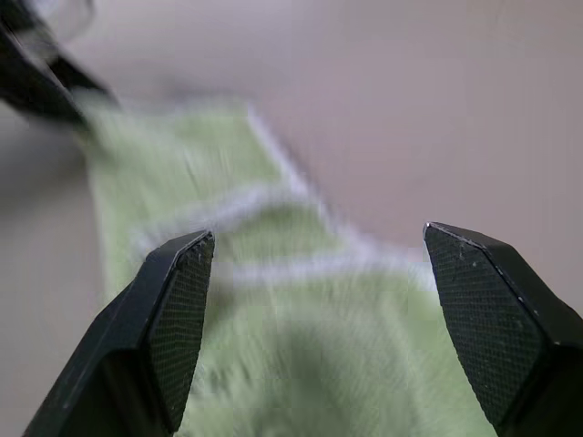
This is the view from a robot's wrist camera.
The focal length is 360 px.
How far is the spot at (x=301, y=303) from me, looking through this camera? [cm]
Roughly 15.4 cm from the viewpoint.
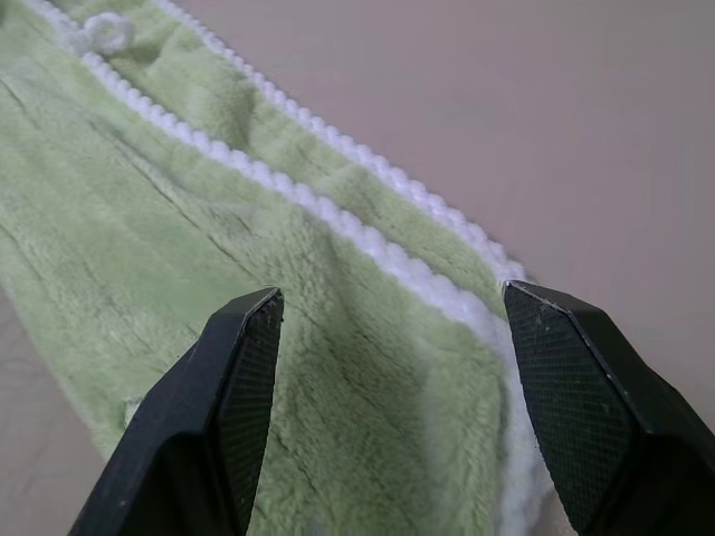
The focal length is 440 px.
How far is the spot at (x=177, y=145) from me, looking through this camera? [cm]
Roughly 16.0 cm from the viewpoint.
